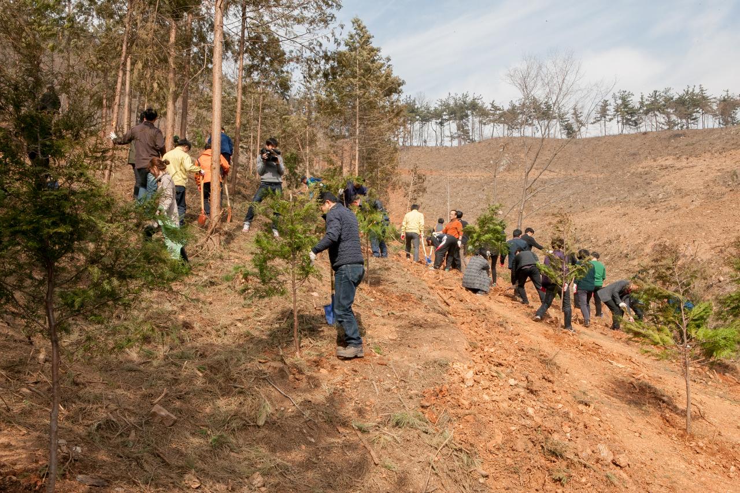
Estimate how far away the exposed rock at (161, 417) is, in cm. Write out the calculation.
Opposite edges: (150, 409), (173, 425)
Real size ≈ 23.7 cm
Apparent size = √((173 - 150)² + (425 - 409)²) = 28 px
Focal length ≈ 450 px
Distance from the camera = focal length × real size / apparent size = 450 × 23.7 / 28 = 380.9 cm
